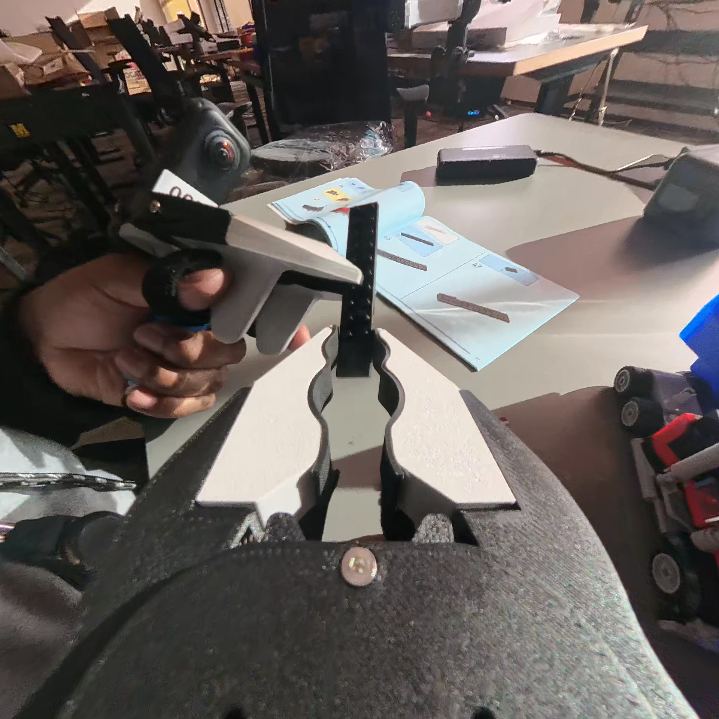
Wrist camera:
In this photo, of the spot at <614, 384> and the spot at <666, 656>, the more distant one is the spot at <614, 384>.
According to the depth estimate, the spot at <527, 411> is 0.195m from the camera.
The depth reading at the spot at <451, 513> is 0.064m.
